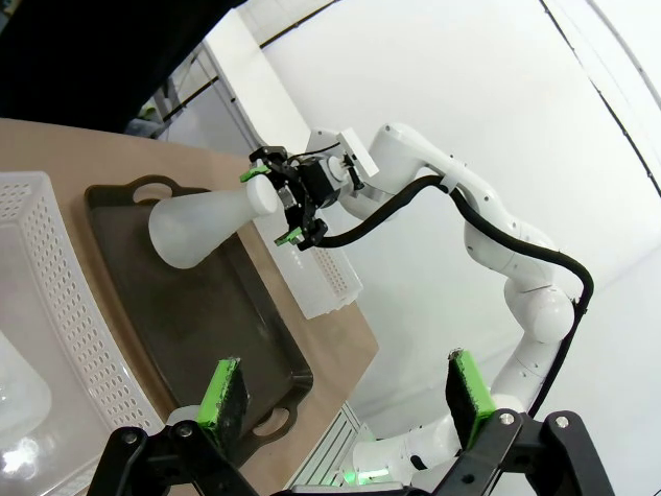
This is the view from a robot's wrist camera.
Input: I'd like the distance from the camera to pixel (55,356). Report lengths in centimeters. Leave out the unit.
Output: 28.8
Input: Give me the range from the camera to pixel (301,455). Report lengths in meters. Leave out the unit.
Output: 0.519
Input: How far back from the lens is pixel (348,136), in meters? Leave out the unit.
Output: 0.516
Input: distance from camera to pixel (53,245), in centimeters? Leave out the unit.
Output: 28.8
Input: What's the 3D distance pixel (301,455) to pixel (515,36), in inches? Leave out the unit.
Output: 65.5
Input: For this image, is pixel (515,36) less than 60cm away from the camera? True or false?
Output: false
